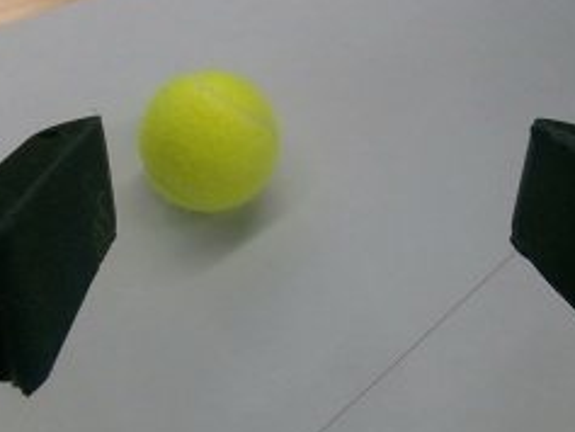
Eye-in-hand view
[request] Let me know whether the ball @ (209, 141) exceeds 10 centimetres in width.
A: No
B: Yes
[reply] A: No
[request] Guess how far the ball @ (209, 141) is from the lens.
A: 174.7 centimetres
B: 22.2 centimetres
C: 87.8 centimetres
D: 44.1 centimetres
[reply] B: 22.2 centimetres
